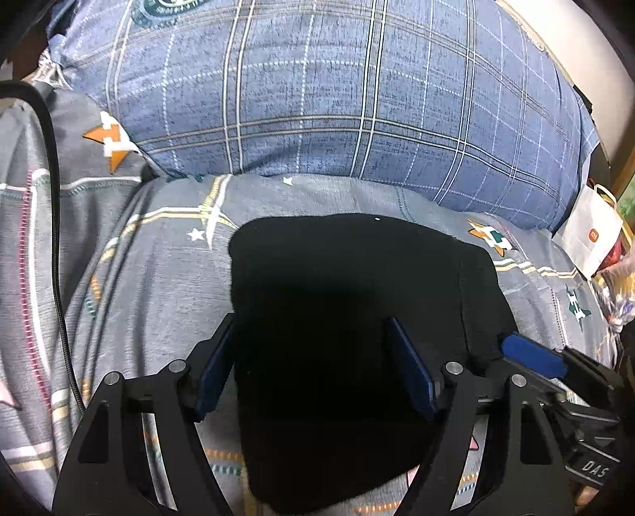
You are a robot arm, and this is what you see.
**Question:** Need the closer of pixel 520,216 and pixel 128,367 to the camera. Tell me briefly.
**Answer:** pixel 128,367

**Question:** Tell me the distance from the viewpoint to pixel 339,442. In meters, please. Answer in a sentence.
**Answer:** I'd say 0.09 metres.

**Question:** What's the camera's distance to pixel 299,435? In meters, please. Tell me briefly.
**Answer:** Roughly 0.09 metres.

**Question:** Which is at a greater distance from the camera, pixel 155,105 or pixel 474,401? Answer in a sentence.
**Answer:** That would be pixel 155,105.

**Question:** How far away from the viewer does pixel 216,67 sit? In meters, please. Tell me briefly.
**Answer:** Depth: 0.19 metres.

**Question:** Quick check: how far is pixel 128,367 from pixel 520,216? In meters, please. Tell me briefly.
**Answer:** approx 0.67 metres

